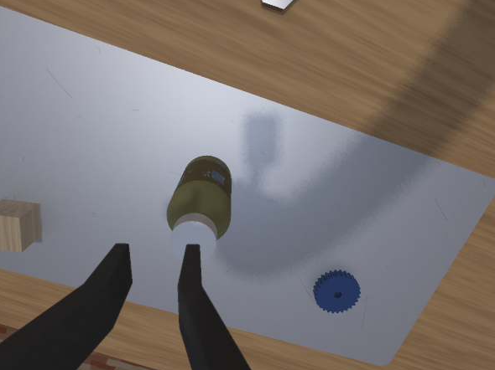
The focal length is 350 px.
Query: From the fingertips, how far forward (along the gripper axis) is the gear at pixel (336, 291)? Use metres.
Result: 0.223 meters
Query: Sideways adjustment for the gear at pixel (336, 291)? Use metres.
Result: 0.142 meters right
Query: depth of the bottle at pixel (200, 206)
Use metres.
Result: 0.241 meters
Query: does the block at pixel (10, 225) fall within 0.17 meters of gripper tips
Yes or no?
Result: no
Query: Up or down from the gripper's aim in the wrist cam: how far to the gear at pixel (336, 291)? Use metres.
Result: 0.179 meters down
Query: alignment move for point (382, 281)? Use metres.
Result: 0.197 meters right and 0.175 meters down
